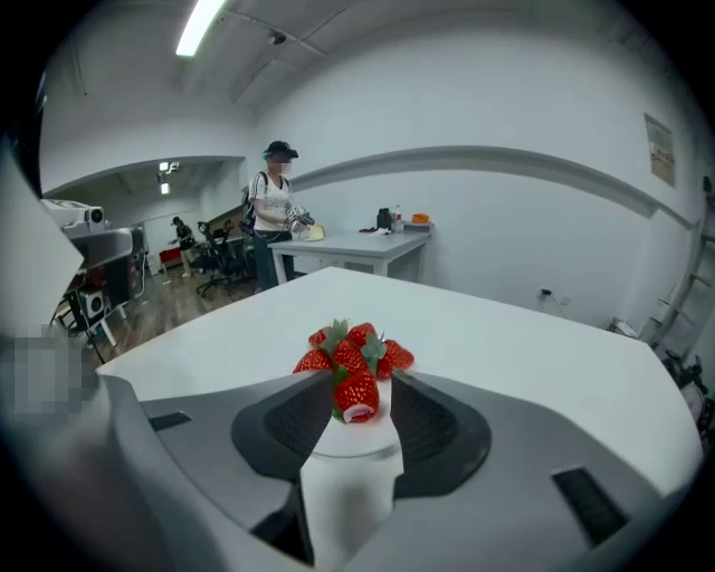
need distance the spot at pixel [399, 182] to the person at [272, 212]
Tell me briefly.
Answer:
Roughly 1.20 m.
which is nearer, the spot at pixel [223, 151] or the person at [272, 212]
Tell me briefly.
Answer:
That's the person at [272, 212].
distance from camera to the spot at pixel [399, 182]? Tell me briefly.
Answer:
I'd say 1.47 m.
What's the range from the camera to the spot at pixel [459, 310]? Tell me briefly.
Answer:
The camera is 0.28 m from the spot at pixel [459, 310].
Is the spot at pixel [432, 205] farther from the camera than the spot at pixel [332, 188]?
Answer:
No.
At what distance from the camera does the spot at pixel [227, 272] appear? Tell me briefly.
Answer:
Around 2.18 m.
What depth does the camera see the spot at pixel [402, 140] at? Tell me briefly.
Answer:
Looks like 1.22 m.
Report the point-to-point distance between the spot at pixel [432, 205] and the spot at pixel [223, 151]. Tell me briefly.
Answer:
They're about 3.15 m apart.
